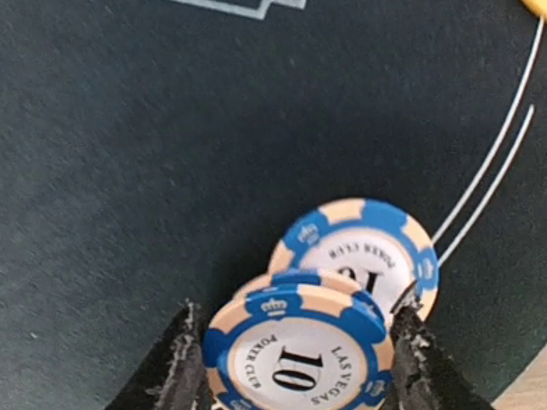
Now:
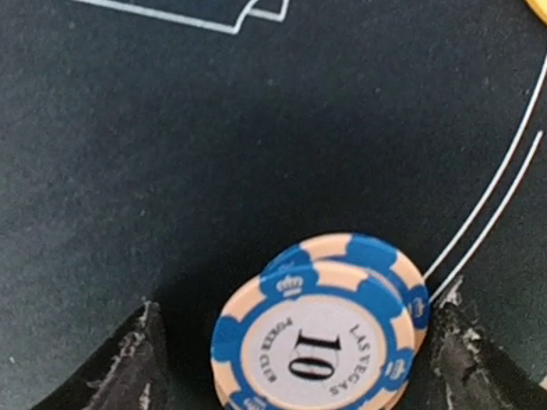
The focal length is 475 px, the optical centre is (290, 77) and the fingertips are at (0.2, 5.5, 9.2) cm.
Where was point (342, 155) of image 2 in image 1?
[356, 127]
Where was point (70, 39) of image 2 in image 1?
[106, 22]
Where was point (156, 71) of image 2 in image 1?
[188, 52]
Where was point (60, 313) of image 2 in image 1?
[87, 285]
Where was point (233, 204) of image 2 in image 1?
[258, 172]
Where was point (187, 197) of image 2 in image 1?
[215, 167]
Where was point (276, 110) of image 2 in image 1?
[298, 88]
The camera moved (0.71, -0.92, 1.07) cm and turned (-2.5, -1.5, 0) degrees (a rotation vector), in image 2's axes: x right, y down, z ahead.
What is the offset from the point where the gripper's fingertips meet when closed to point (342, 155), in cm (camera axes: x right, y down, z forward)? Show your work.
Match in image 1: (356, 127)
Lens distortion: small
Without the rotation = (356, 127) rotated by (2.5, 1.5, 0) degrees = (368, 106)
Shift in y = 106 - 155 = -49 px
Pixels from centre = 106 - 77 = 29 px
Depth = (focal length × move down - pixels from centre × move ahead) / shift = (475 × (-0.92) - 29 × 1.07) / (-49) = (-437 - 31.03) / (-49) = -468.03 / (-49) = 9.6 cm
Right of the camera = (x - centre x) × depth / focal length = (342 - 290) × 9.6 / 475 = 1.1 cm
Down from the camera = (y - centre y) × depth / focal length = (155 - 77) × 9.6 / 475 = 1.6 cm
From the fingertips = (right, down, depth) - fingertips = (1.1, 1.6, 9.6) - (0.2, 5.5, 9.2) = (0.9, -3.9, 0.4) cm
Is that point where the fingertips would close? no
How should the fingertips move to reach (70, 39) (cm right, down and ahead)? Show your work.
Match in image 1: (106, 22)
Lens distortion: too large to triangulate
Depth ≈ 9.4 cm
Right of the camera ≈ -4.7 cm
Down from the camera ≈ -0.8 cm
From the fingertips = (right, down, depth) - fingertips = (-4.7, -0.8, 9.4) - (0.2, 5.5, 9.2) = (-4.9, -6.3, 0.2) cm
Is that point where the fingertips would close? no
